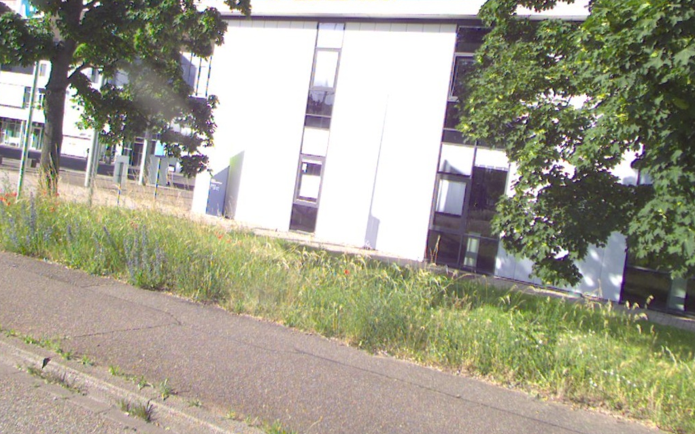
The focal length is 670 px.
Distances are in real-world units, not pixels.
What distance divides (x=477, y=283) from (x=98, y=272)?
453 inches

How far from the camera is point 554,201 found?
972 cm

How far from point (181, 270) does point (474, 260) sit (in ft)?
53.6

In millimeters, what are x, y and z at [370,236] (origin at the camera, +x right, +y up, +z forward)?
(750, -624, 23372)

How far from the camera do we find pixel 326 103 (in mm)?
29495

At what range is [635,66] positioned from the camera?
17.2ft

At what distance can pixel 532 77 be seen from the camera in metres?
9.34

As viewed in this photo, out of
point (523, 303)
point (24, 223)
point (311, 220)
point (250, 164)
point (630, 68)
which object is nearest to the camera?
point (630, 68)

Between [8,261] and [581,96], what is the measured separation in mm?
9111

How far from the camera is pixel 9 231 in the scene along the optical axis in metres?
8.75

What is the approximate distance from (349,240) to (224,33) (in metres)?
12.2

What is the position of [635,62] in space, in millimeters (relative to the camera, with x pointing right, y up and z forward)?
(2207, 1154, 5248)

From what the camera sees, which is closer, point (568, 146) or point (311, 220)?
point (568, 146)

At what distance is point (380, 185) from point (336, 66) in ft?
14.9

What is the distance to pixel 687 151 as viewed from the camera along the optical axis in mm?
6347

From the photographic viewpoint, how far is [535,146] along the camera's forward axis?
877 cm

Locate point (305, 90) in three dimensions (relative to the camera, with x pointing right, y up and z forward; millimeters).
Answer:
(-1579, 4526, 24695)

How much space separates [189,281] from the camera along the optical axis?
7.59 m

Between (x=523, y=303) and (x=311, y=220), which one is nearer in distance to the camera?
(x=523, y=303)

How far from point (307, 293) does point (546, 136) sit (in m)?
3.77

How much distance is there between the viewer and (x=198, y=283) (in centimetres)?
777

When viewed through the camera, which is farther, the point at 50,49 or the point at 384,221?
the point at 384,221

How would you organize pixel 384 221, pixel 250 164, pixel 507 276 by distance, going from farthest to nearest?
1. pixel 250 164
2. pixel 384 221
3. pixel 507 276
